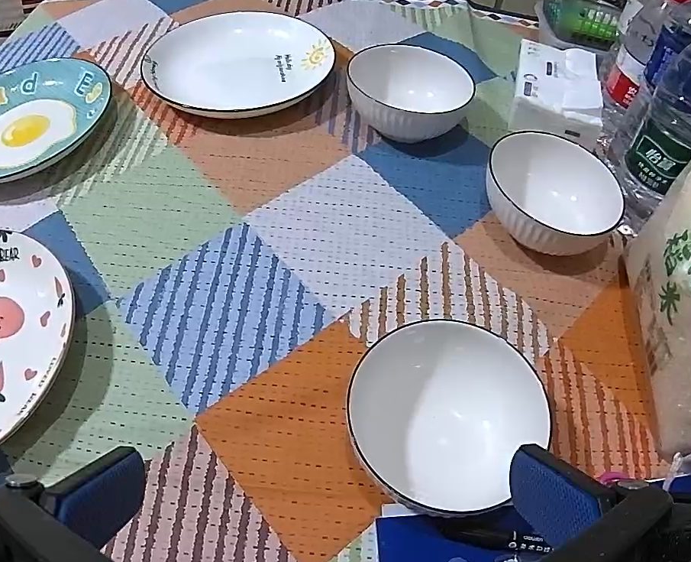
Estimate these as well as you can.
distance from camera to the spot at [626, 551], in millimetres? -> 68 millimetres
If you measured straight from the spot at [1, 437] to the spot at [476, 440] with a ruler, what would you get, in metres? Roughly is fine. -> 0.30 metres
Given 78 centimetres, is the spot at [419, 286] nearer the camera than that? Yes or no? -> yes
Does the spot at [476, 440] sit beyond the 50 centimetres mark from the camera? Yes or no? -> no
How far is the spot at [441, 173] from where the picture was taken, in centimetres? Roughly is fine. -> 51 centimetres
